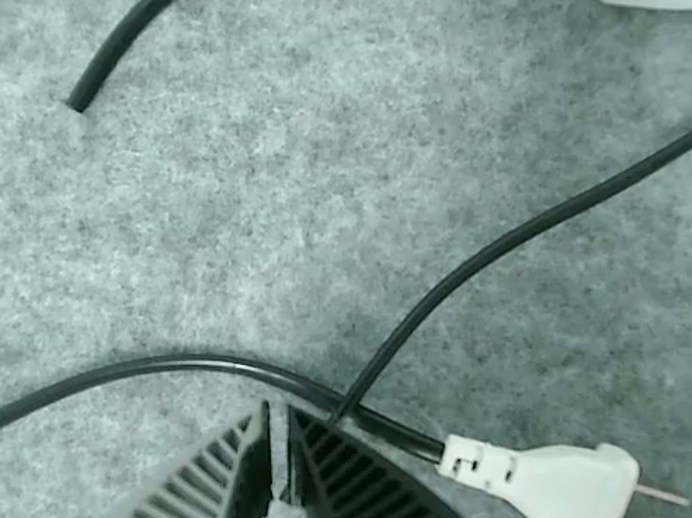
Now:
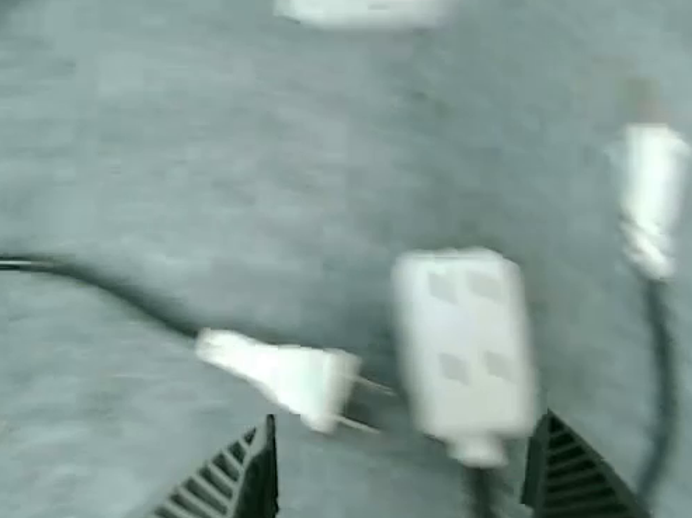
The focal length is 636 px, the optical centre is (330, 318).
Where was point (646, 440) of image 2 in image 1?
out of view
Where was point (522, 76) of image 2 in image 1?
out of view
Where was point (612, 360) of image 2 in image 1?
out of view
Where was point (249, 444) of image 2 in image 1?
on the gripper
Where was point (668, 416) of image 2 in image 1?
out of view
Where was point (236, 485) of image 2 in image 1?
on the gripper
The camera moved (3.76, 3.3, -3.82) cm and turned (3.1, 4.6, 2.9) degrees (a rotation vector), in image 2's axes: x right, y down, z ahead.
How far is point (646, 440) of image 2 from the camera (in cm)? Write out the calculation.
Same point in image 1: out of view, so can't triangulate
Depth by eye ≈ 17.4 cm
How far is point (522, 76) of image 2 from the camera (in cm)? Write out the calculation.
Same point in image 1: out of view, so can't triangulate
Depth by eye ≈ 17.1 cm
